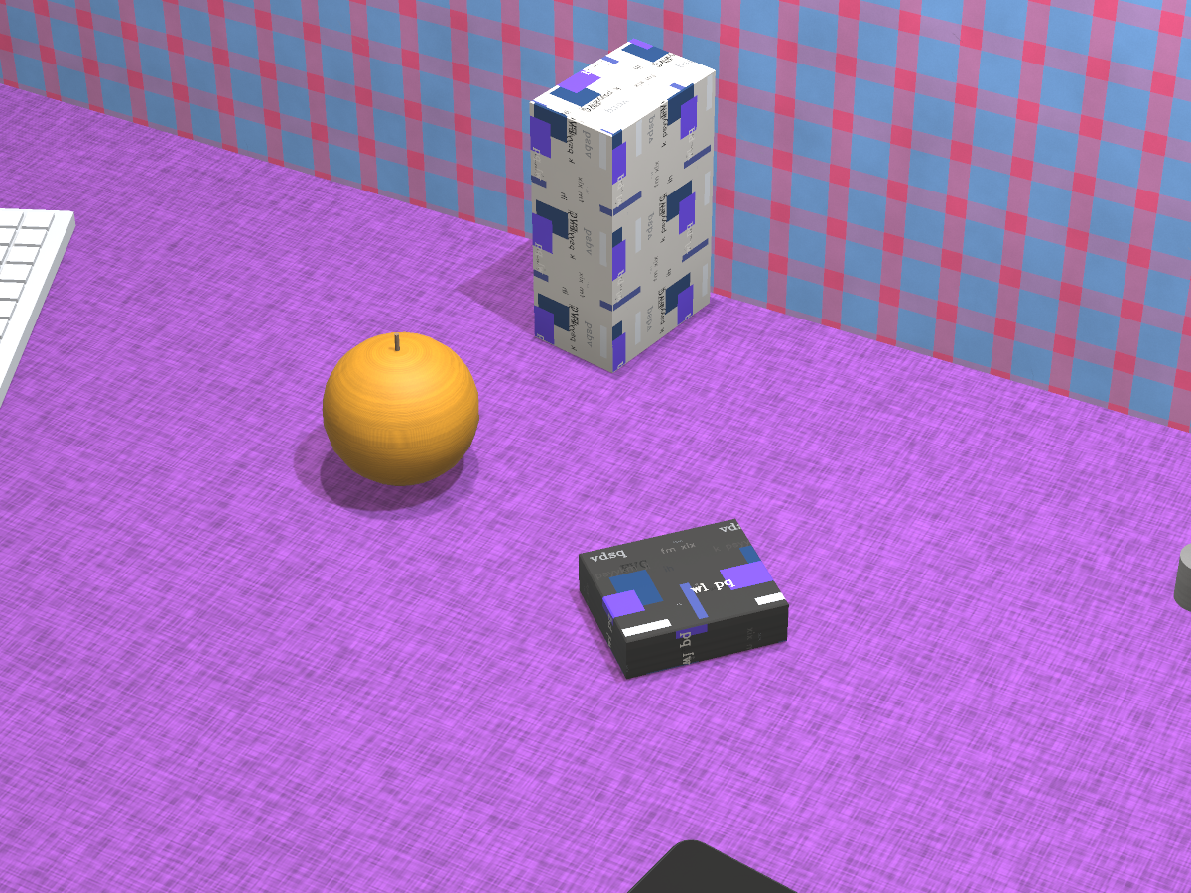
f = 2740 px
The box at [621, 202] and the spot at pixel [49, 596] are 0.4 m apart.
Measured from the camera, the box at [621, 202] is 1.5 m away.
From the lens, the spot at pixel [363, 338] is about 1.6 m away.
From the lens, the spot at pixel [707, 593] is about 1.4 m away.
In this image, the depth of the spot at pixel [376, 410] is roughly 1.4 m.
